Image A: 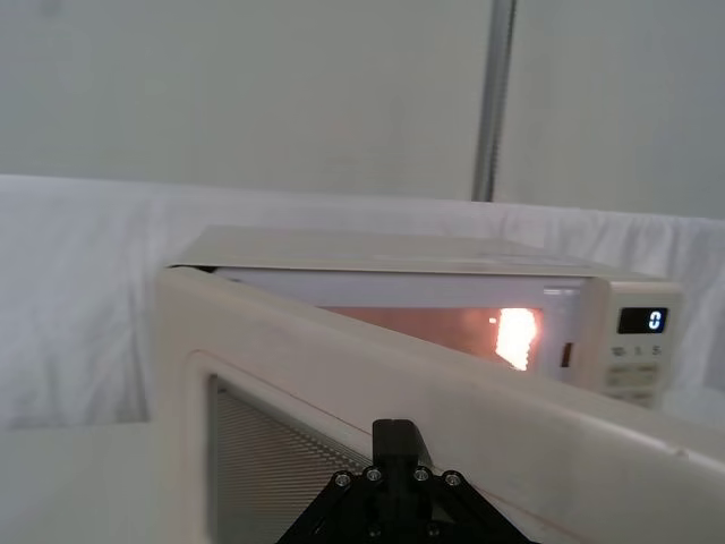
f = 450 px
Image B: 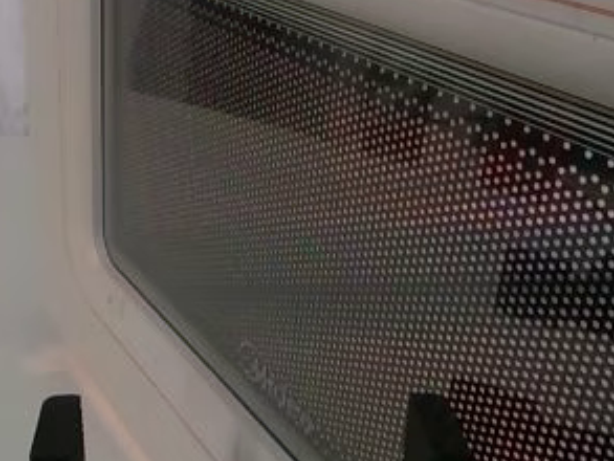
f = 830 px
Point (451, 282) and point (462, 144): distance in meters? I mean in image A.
0.655 m
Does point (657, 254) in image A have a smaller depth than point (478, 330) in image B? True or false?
false
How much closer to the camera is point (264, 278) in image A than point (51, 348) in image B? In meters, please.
0.086 m
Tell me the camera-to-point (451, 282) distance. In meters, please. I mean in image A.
0.333 m
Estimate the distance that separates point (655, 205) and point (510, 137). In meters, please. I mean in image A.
0.397 m
